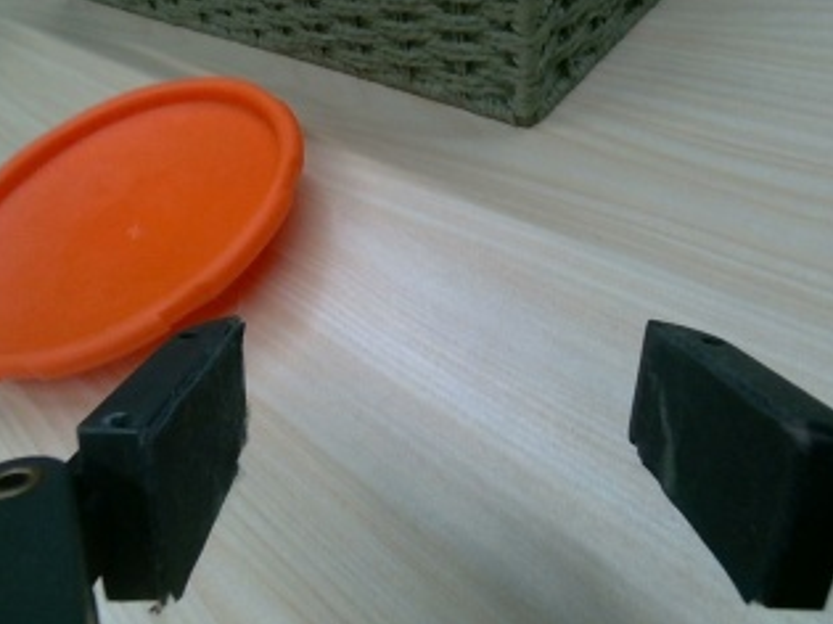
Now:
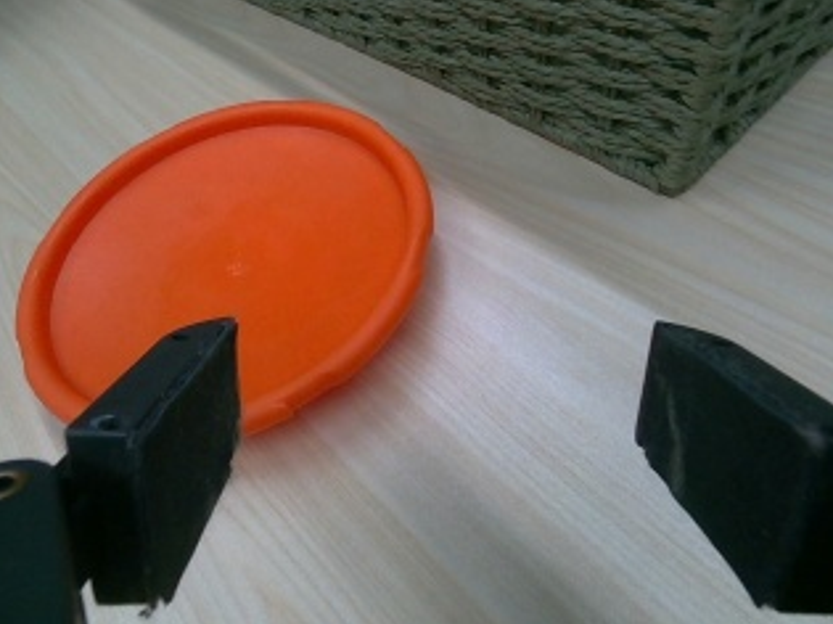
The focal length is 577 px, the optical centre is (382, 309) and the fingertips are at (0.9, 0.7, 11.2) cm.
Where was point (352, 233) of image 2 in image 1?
[239, 185]
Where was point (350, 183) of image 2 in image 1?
[237, 145]
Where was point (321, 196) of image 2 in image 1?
[211, 160]
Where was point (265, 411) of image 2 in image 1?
[139, 326]
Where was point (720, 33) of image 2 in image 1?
out of view
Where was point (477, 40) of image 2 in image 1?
[345, 11]
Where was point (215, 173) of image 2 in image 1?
[114, 153]
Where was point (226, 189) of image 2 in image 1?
[124, 166]
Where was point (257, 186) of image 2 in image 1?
[153, 159]
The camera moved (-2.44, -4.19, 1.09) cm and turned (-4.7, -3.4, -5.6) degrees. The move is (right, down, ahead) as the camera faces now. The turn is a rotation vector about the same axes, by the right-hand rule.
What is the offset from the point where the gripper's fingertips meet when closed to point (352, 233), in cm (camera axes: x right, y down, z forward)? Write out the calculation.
Match in image 1: (239, 185)
Lens distortion: small
With the camera's turn undone = (239, 185) rotated by (4.7, 3.4, 5.6) degrees = (287, 124)
Disparity in y = 124 − 233 = -109 px
Pixels from centre = 124 − 309 = -185 px
Depth = (focal length × move down − pixels from centre × move ahead) / disparity = (577 × (-4.19) − (-185) × 1.09) / (-109) = (-2417.63 − (-201.65)) / (-109) = -2215.98 / (-109) = 20.3 cm
Right of the camera = (x − centre x) × depth / focal length = (352 − 382) × 20.3 / 577 = -1.1 cm
Down from the camera = (y − centre y) × depth / focal length = (233 − 309) × 20.3 / 577 = -2.7 cm
From the fingertips = (right, down, depth) − fingertips = (-1.1, -2.7, 20.3) − (0.9, 0.7, 11.2) = (-2.0, -3.4, 9.1) cm
Would closing now pinch that exact spot? no
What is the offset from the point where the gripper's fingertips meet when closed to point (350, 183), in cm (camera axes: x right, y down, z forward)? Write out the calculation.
Match in image 1: (237, 145)
Lens distortion: small
With the camera's turn undone = (237, 145) rotated by (4.7, 3.4, 5.6) degrees = (289, 83)
Disparity in y = 83 − 183 = -100 px
Pixels from centre = 83 − 309 = -226 px
Depth = (focal length × move down − pixels from centre × move ahead) / disparity = (577 × (-4.19) − (-226) × 1.09) / (-100) = (-2417.63 − (-246.34)) / (-100) = -2171.29 / (-100) = 21.7 cm
Right of the camera = (x − centre x) × depth / focal length = (350 − 382) × 21.7 / 577 = -1.2 cm
Down from the camera = (y − centre y) × depth / focal length = (183 − 309) × 21.7 / 577 = -4.7 cm
From the fingertips = (right, down, depth) − fingertips = (-1.2, -4.7, 21.7) − (0.9, 0.7, 11.2) = (-2.1, -5.4, 10.5) cm
Would closing now pinch that exact spot? no
